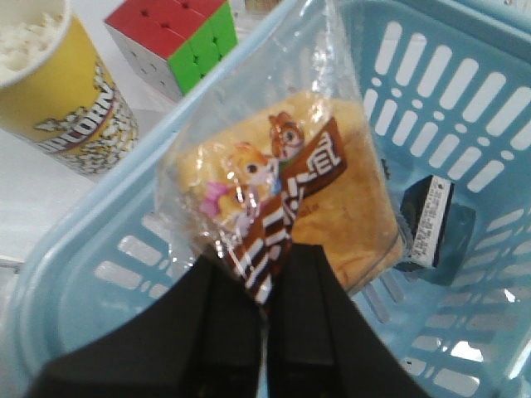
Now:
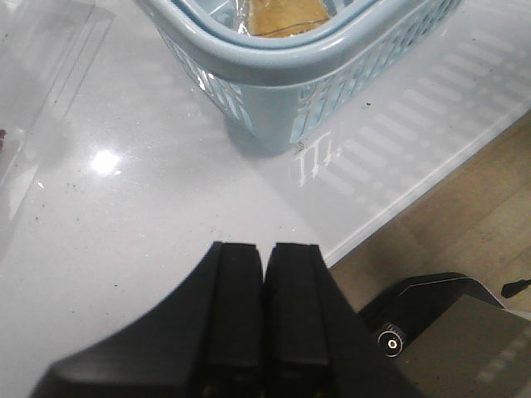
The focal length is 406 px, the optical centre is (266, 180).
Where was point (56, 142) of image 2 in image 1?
out of view
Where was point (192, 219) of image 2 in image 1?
out of view
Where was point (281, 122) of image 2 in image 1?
out of view
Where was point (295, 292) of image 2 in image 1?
on the gripper
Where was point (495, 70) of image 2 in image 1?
out of view
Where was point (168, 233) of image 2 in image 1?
out of view
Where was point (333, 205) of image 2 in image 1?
out of view
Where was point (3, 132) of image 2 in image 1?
out of view
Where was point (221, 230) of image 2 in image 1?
out of view
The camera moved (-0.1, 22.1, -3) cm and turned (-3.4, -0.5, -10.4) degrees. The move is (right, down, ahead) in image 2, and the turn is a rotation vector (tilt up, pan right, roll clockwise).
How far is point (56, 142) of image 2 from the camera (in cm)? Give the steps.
In image 1: out of view, so can't triangulate
Depth by eye ≈ 37.7 cm
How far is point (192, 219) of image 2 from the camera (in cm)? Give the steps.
In image 1: out of view, so can't triangulate
Depth by eye ≈ 34.7 cm
